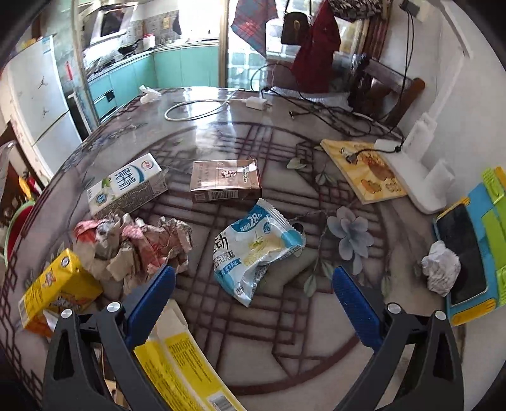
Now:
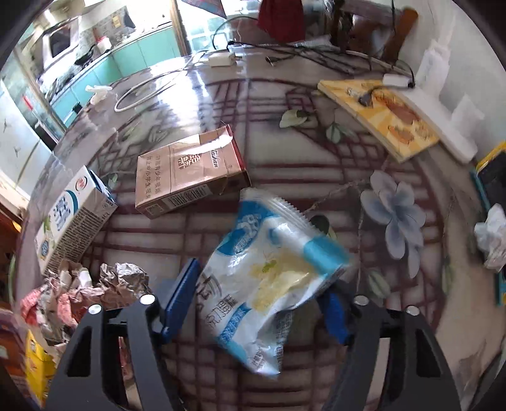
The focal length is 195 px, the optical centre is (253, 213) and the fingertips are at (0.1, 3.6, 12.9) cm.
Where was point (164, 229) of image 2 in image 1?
[203, 211]
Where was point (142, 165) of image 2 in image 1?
[196, 168]
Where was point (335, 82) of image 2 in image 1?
[334, 141]
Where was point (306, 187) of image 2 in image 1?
[293, 207]
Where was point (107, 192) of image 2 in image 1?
[164, 177]
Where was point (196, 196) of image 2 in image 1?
[228, 196]
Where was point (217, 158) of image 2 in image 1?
[246, 177]
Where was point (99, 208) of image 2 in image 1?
[156, 185]
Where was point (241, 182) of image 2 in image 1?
[256, 195]
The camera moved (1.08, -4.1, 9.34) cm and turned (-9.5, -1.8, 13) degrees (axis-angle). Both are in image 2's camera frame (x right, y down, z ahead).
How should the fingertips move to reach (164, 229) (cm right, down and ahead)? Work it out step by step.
Same point in image 1: (203, 211)
Lens distortion: too large to triangulate
Estimated depth ≈ 14.3 cm
Right of the camera ≈ -7.1 cm
Down from the camera ≈ 1.3 cm
From the fingertips = (right, down, depth) − fingertips = (-7.1, 1.3, 14.3) − (0.1, 3.6, 12.9) = (-7.2, -2.3, 1.4) cm
Between the fingers? no
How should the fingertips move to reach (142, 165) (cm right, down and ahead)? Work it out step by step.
Same point in image 1: (196, 168)
Lens distortion: too large to triangulate
Estimated depth ≈ 14.5 cm
Right of the camera ≈ -9.6 cm
Down from the camera ≈ -4.2 cm
From the fingertips = (right, down, depth) − fingertips = (-9.6, -4.2, 14.5) − (0.1, 3.6, 12.9) = (-9.7, -7.8, 1.6) cm
Between the fingers? no
